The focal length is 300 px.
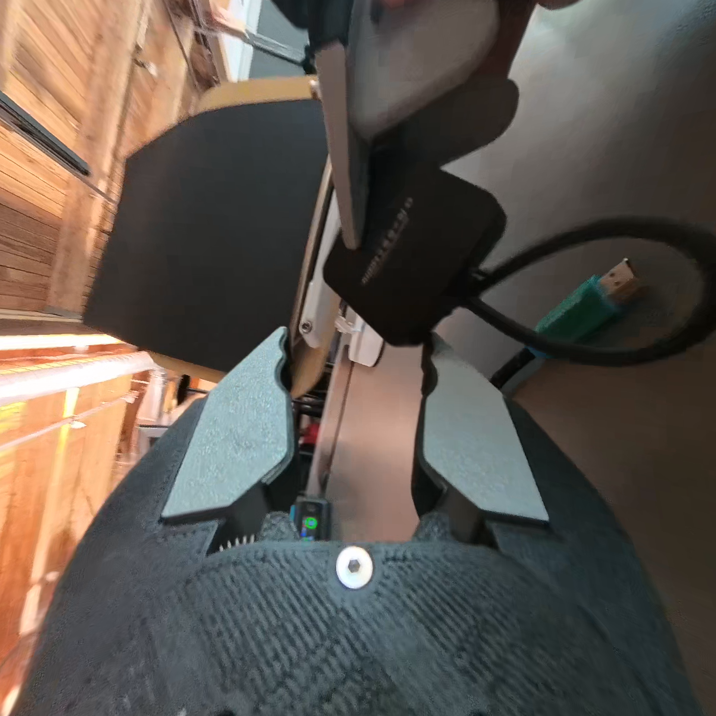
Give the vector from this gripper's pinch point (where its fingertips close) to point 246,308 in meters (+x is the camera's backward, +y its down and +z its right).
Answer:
(-0.153, -0.036, -0.113)

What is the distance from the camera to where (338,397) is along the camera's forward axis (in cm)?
53.7

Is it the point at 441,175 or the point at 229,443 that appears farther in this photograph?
the point at 441,175

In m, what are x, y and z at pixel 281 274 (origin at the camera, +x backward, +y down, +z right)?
(-0.294, -0.082, -0.075)

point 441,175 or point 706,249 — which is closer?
point 706,249

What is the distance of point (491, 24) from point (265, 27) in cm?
95.9

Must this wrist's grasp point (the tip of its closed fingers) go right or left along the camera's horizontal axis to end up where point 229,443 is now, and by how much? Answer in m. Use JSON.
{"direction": "left", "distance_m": 0.032}

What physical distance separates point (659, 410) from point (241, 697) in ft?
0.386

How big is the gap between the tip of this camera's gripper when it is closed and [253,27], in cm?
96.8

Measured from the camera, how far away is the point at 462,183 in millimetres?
100

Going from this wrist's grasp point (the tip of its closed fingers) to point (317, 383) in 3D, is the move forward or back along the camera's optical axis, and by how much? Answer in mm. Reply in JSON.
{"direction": "forward", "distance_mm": 3166}

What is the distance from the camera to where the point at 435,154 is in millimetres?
127

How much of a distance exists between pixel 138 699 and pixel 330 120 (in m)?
0.149

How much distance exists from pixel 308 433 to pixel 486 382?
4.174 metres

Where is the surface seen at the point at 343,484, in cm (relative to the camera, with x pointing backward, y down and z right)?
(-38.8, 16.4, -1.9)

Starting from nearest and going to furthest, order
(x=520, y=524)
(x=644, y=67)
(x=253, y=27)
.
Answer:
(x=520, y=524) → (x=644, y=67) → (x=253, y=27)

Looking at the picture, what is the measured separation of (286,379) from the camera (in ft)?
0.362

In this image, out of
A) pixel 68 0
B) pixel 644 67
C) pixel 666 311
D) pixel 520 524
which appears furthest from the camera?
pixel 68 0

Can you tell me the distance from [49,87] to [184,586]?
15.507 ft

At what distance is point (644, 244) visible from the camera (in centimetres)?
10.1

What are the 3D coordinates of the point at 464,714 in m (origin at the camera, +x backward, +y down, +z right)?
(-0.037, 0.044, 0.013)

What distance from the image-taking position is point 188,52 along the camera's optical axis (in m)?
4.569

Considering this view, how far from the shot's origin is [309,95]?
12.15 inches

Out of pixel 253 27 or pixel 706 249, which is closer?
pixel 706 249

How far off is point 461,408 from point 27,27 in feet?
15.097

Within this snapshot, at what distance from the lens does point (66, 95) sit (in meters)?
2.997

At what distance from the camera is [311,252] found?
282 millimetres
